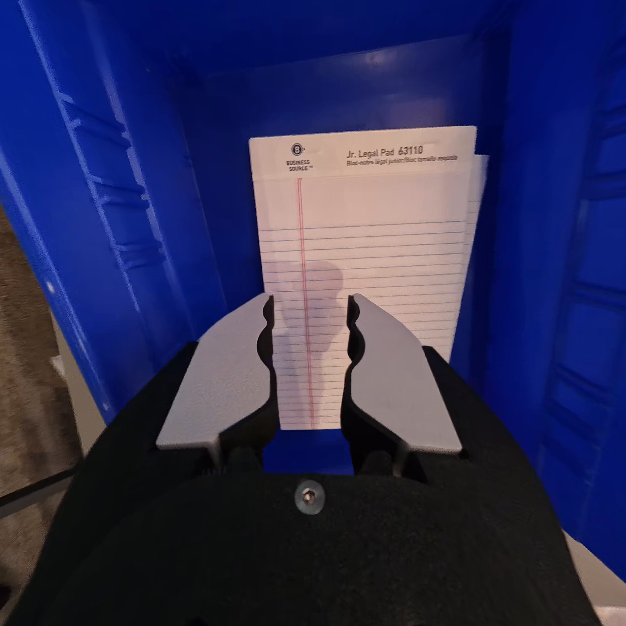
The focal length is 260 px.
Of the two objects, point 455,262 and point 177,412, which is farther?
point 455,262

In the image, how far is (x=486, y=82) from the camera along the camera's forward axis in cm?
14.3

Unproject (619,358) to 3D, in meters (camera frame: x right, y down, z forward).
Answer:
(0.134, 0.020, 0.115)

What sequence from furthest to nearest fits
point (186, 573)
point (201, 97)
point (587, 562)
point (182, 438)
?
point (587, 562) → point (201, 97) → point (182, 438) → point (186, 573)

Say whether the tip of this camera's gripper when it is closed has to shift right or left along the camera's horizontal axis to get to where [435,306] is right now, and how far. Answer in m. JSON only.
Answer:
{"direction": "right", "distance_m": 0.086}

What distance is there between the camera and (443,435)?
6.5 centimetres

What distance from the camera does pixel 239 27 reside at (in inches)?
4.51

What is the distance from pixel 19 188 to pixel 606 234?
0.207m

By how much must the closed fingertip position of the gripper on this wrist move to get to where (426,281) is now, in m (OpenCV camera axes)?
(0.077, -0.013, 0.032)

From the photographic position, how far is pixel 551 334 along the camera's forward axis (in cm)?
14.3

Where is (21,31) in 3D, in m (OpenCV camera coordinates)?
(-0.082, -0.079, 0.074)

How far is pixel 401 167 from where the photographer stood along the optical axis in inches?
6.07

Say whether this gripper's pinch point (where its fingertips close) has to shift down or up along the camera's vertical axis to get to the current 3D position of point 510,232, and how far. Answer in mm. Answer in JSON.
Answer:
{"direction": "up", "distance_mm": 41}

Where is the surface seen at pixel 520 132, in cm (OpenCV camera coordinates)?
(11.2, -9.7, 14.2)

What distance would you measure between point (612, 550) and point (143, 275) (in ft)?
0.847

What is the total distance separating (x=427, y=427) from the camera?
0.219ft

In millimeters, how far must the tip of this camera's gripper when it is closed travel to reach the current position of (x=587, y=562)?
414

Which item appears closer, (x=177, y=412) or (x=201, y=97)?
(x=177, y=412)

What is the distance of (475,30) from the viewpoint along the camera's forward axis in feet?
0.445

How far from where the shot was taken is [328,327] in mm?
185

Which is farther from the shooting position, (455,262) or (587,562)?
(587,562)

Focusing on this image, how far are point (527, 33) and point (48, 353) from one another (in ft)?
4.722

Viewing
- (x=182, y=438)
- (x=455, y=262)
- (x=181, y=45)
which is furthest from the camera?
(x=455, y=262)

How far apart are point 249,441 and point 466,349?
0.593 ft

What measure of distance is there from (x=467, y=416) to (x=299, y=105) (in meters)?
0.168

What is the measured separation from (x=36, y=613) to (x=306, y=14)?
0.193 meters

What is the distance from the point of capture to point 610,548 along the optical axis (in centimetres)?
13.2
